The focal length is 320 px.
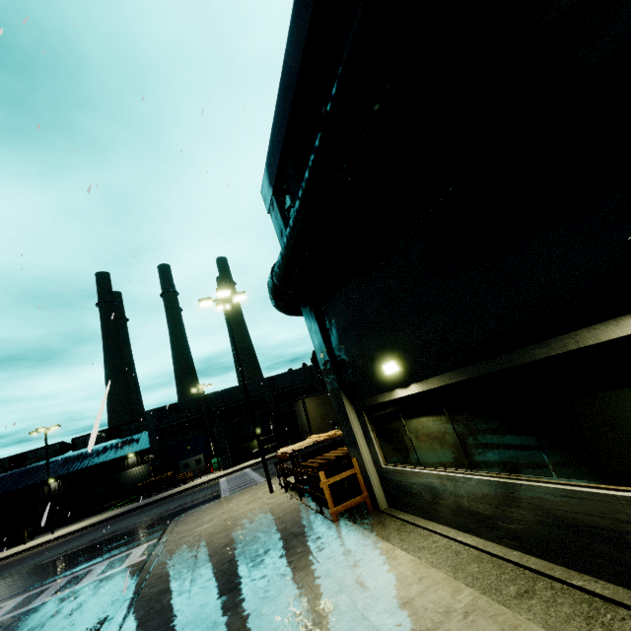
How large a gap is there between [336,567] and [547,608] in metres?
3.37

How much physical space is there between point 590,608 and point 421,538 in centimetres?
303

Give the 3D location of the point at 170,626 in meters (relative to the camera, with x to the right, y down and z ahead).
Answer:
(-2.61, 5.57, 5.65)

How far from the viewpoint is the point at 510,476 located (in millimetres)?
4551

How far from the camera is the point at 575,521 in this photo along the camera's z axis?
3.73 m

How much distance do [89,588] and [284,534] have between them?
771cm

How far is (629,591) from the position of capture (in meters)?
3.34

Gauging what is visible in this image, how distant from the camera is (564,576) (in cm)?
384

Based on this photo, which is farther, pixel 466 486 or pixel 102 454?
pixel 102 454

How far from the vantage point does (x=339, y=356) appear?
8945 millimetres

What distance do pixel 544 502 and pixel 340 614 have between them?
3159mm

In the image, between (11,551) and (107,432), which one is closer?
(11,551)

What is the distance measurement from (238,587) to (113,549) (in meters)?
13.3

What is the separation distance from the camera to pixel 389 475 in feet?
25.1

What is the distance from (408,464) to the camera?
23.0 ft

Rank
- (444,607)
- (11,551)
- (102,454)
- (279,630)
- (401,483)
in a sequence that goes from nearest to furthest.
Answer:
(444,607) → (279,630) → (401,483) → (11,551) → (102,454)

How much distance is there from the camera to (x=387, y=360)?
654 cm

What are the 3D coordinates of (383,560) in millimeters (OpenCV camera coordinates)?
(1161, 4213, 5426)

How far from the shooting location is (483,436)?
4910 millimetres

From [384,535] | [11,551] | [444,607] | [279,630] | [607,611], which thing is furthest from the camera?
[11,551]

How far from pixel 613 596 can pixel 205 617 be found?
601 centimetres

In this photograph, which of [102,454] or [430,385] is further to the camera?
[102,454]

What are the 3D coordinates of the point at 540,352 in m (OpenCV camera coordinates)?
(2.65, 0.43, 3.71)
